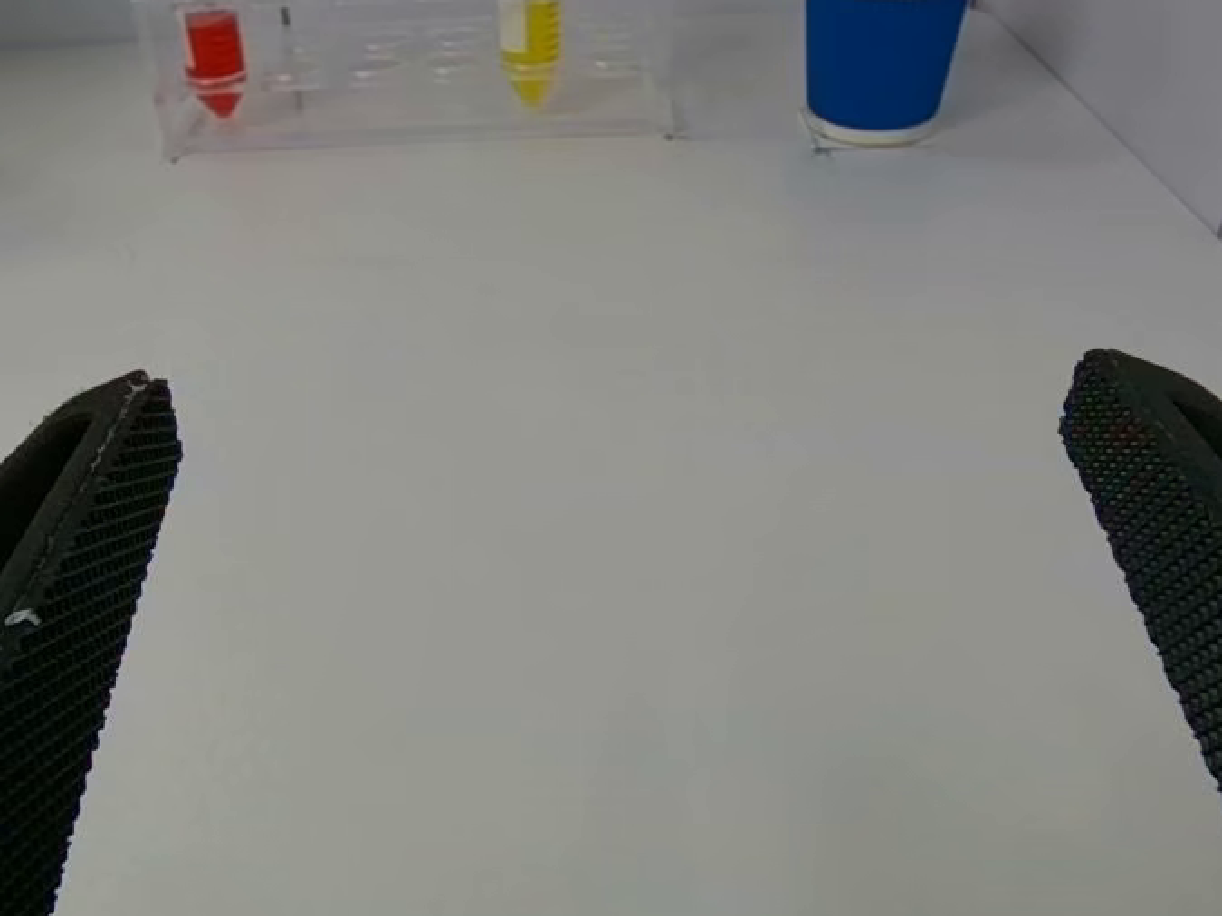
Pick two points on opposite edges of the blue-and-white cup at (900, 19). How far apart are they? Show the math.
Real size ≈ 6.4 cm
Endpoints: (804, 19), (962, 19)
Apparent size = 962 − 804 = 158 px
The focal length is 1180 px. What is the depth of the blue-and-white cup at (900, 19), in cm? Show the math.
Depth = focal length × real size ÷ apparent size = 1180 × 6.4 ÷ 158 = 47.8 cm
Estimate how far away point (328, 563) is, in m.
0.322
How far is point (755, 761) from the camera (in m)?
0.264
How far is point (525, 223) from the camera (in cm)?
48.0
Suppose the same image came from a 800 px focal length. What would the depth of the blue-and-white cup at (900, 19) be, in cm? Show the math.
Depth = focal length × real size ÷ apparent size = 800 × 6.4 ÷ 158 = 32.4 cm
